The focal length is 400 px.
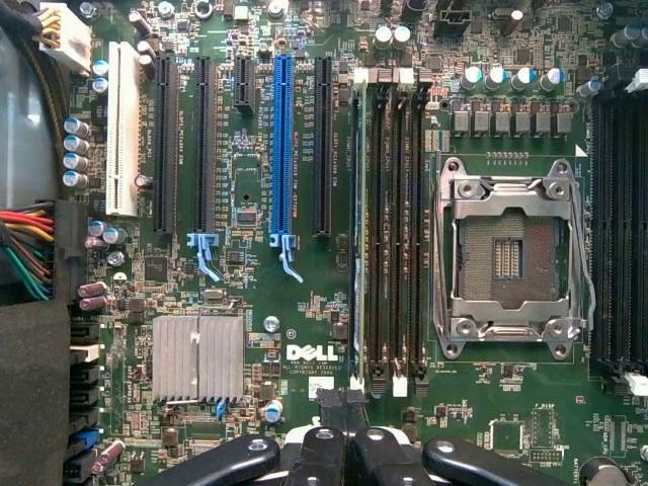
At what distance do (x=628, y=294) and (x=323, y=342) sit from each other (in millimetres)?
158

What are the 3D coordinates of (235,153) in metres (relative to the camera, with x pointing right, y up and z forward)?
(-0.046, 0.050, 0.210)

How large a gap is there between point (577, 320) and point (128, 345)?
23.4 centimetres

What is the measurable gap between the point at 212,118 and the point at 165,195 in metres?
0.046

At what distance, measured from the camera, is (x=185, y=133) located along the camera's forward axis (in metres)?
0.211

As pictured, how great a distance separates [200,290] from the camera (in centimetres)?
21.0

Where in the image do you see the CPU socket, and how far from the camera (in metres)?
[507,257], 0.205 metres

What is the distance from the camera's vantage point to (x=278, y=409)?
204 millimetres

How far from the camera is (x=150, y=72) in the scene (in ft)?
0.676

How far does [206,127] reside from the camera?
20.0cm

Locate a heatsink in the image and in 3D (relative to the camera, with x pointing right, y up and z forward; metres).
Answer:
(197,355), at (-0.063, -0.055, 0.202)

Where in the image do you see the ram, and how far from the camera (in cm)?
(357, 233), 19.4 cm

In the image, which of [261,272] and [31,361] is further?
[261,272]

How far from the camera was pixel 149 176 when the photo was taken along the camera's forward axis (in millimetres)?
211

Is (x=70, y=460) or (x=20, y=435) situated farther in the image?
(x=70, y=460)

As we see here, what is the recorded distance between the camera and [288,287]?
20.9 cm

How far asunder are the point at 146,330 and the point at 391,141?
0.534 feet

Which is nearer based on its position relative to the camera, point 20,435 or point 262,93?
point 20,435

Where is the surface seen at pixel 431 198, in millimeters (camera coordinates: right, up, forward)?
(56, 25, 207)

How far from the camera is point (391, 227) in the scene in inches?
8.09
